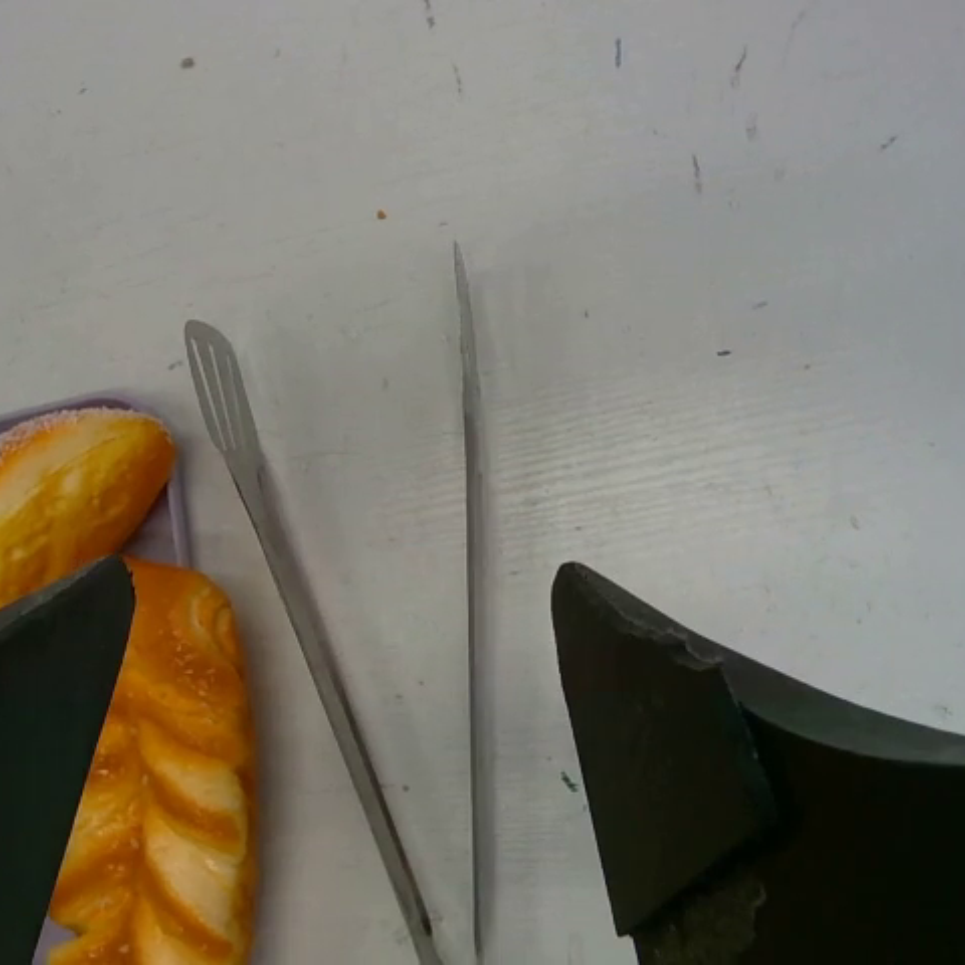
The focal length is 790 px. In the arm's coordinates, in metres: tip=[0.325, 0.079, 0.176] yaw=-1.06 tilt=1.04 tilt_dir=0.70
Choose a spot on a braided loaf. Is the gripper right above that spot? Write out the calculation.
Braided loaf: pixel (155, 889)
Where the gripper would land: (478, 588)
Gap right in the image: about -0.104 m
Gap up in the image: about -0.106 m
Image right, in the arm's axes = (cos(yaw), sin(yaw)) = (cos(-1.06), sin(-1.06)) = (0.489, -0.872)
Image up, in the arm's axes = (-sin(yaw), cos(yaw)) = (0.872, 0.489)
Move = gap right * image right + gap up * image up = -0.104 * (0.489, -0.872) + (-0.106) * (0.872, 0.489) = (-0.143, 0.039) m
Goal = tip + move = (0.325, 0.079) + (-0.143, 0.039) = (0.182, 0.118) m
Distance to move = sqrt((-0.143)^2 + 0.039^2) = 0.148 m
Lined up (within 0.02 m)? 0.148 >= 0.02, so no
